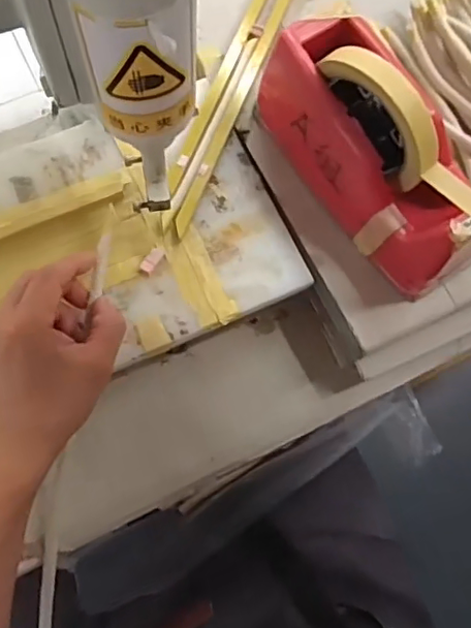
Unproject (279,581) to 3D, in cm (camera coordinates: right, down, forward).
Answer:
(3.8, 23.3, 53.9)

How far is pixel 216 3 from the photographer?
510 mm

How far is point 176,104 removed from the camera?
30.2cm

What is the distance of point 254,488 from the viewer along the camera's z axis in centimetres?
54.7

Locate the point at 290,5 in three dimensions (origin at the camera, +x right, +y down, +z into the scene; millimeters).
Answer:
(49, -273, 515)

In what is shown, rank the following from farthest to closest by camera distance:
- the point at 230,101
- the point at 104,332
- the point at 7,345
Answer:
1. the point at 230,101
2. the point at 104,332
3. the point at 7,345

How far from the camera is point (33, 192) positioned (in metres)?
0.46

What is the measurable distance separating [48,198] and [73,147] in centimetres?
4.8

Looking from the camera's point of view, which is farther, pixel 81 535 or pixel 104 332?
pixel 81 535

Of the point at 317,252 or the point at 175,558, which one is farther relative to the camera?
the point at 175,558

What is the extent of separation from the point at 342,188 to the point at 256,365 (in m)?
0.16

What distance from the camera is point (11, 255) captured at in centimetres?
44.0

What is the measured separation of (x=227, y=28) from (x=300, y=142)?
0.15 meters

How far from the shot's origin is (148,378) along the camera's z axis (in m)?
0.49

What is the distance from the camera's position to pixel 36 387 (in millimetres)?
359

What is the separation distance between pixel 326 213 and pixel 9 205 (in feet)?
0.81

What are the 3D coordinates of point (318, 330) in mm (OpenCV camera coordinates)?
(69, 13, 504)

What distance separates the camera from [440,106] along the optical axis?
0.49m

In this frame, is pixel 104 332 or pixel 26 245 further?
pixel 26 245

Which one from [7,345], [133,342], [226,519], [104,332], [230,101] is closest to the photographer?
[7,345]

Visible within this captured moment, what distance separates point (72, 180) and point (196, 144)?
103 mm

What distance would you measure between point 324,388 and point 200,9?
0.35m

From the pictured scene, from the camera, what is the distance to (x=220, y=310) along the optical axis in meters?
0.44
